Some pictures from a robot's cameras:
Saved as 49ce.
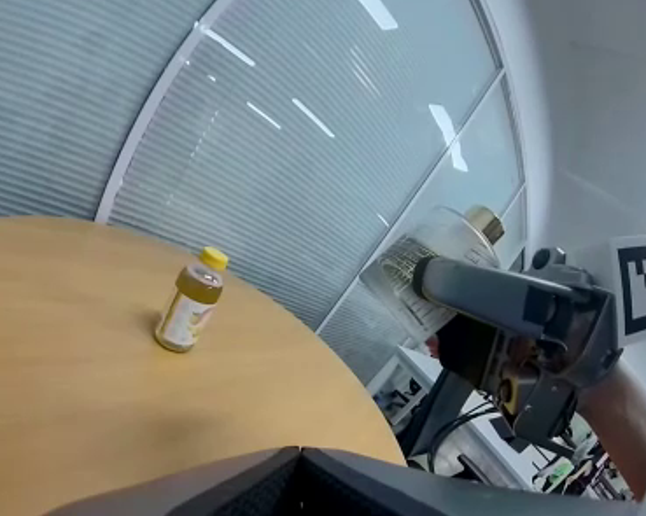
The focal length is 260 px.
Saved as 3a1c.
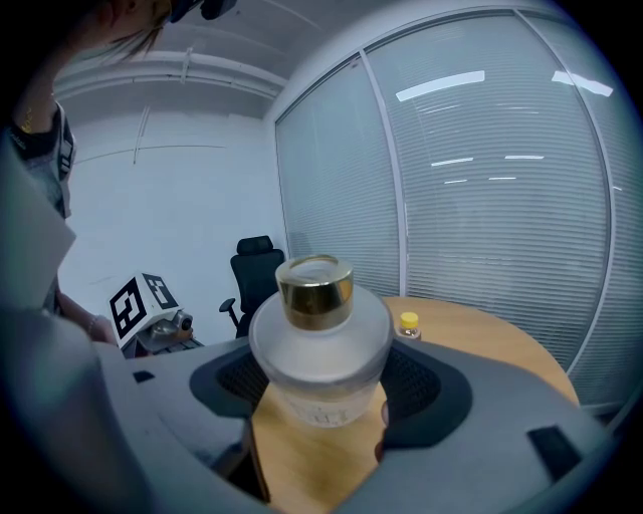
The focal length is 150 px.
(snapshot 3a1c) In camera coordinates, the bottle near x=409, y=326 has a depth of 28.9 centimetres.
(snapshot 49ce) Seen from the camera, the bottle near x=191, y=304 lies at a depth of 34.5 centimetres.
